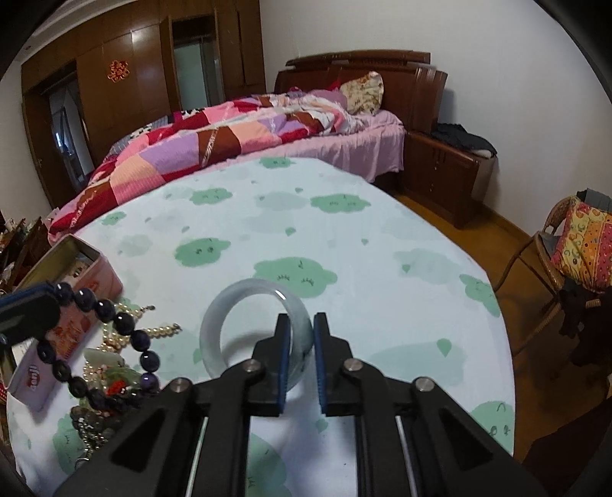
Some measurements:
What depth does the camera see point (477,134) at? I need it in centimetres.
Roughly 104.4 centimetres.

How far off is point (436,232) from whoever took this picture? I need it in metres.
Roughly 0.221 metres.

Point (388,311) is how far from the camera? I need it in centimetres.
Roughly 16.1 centimetres.

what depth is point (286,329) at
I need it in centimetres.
Roughly 10.5 centimetres.

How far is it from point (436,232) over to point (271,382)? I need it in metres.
Roughly 0.229 metres.

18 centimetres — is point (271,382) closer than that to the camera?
Yep.

